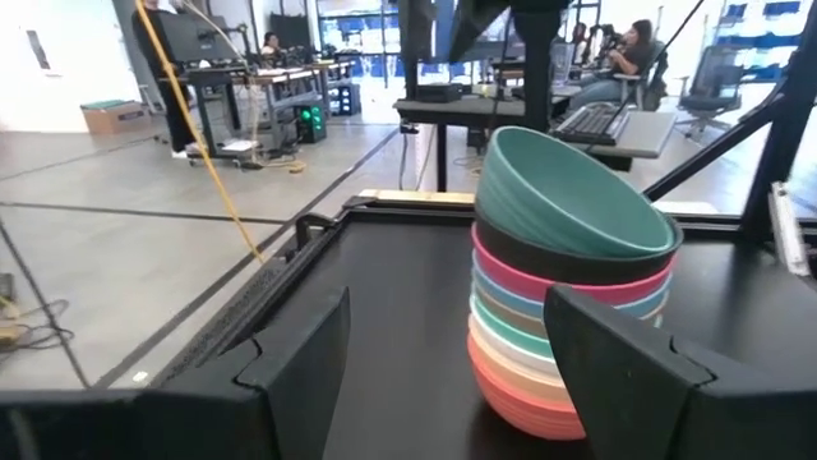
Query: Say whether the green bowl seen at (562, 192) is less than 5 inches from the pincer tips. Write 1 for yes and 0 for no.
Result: 0
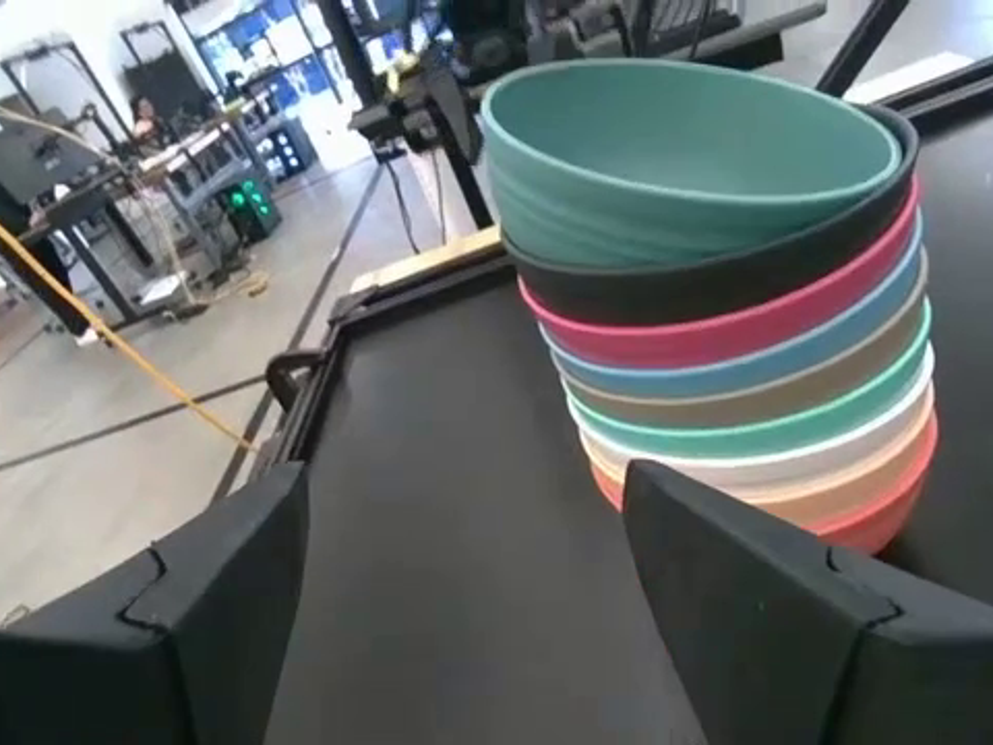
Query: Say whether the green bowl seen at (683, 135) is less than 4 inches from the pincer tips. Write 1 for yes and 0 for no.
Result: 0
